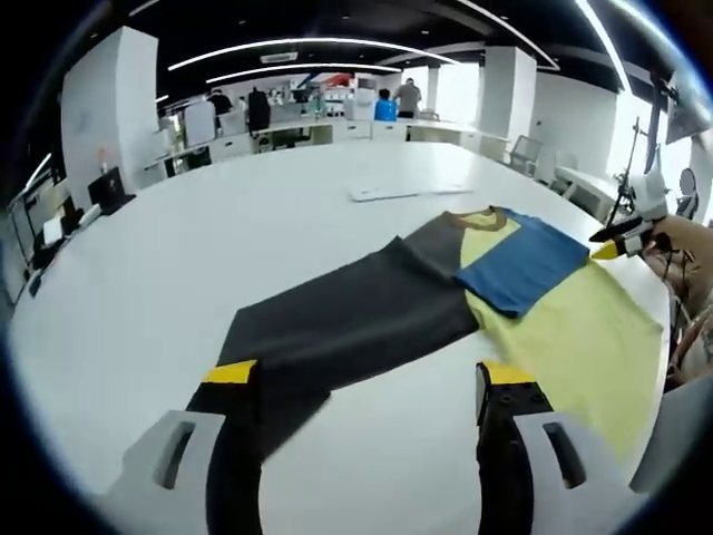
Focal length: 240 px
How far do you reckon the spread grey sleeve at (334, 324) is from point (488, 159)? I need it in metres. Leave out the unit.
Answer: 1.009
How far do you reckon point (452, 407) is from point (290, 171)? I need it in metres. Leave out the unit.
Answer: 0.635
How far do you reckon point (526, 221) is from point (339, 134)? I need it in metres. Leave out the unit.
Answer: 2.130
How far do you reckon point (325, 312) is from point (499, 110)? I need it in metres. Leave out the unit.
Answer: 4.522
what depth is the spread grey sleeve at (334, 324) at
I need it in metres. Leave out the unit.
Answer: 0.198
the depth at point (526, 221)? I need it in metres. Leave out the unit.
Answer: 0.385
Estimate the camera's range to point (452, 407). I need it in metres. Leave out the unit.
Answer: 0.144
